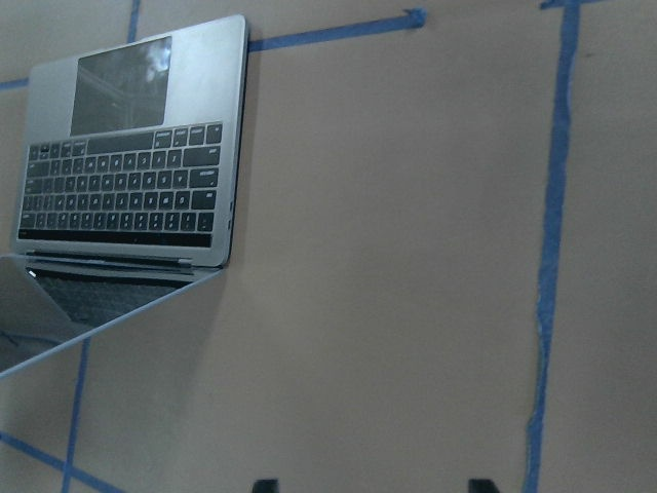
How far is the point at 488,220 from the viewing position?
292mm

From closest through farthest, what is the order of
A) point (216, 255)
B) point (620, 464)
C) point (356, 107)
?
point (620, 464)
point (356, 107)
point (216, 255)

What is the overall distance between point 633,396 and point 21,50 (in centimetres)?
69.4

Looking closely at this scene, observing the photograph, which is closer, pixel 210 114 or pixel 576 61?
pixel 576 61

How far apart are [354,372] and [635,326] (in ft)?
0.549

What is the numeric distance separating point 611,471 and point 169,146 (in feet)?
1.289

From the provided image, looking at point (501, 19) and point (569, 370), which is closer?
point (569, 370)

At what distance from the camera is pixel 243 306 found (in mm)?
371

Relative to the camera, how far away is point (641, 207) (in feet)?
0.837

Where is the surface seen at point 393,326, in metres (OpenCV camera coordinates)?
(0.042, 0.053, 0.313)

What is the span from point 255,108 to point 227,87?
0.100 feet

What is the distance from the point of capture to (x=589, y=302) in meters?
0.262

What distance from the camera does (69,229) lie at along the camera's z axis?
1.547ft

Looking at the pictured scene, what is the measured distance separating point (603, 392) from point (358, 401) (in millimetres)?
145

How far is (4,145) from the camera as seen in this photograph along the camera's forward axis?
56.1 centimetres

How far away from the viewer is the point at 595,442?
0.253m

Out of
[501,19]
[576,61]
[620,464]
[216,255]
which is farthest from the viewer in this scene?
[216,255]

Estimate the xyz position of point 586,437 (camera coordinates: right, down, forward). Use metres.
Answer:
(0.138, 0.104, 0.255)

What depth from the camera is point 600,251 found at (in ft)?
0.860

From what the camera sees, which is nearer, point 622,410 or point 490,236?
point 622,410

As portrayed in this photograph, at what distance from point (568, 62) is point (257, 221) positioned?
237 millimetres

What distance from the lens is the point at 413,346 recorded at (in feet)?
1.002

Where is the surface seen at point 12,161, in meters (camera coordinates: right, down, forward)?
(-0.368, -0.097, 0.549)
